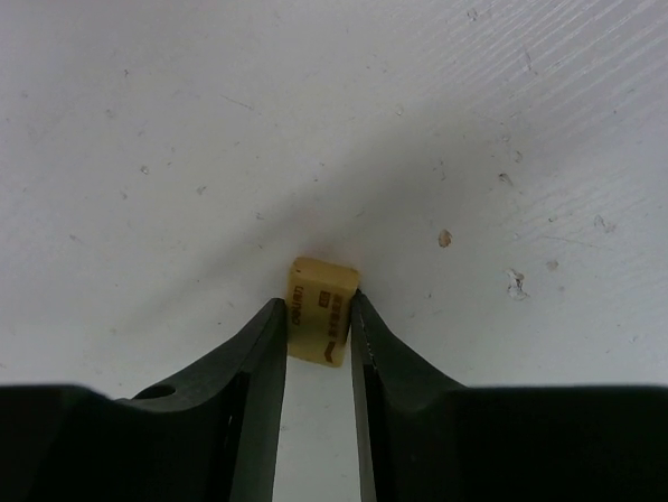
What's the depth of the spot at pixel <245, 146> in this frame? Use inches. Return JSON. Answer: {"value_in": 5.2}
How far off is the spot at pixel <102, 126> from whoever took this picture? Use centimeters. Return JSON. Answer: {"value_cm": 13.8}
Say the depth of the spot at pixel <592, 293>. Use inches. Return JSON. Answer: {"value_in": 5.2}
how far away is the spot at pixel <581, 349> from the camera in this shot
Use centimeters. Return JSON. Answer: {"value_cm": 14.1}
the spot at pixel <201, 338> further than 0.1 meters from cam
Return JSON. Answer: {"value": true}
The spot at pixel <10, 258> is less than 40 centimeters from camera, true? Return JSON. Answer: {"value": true}
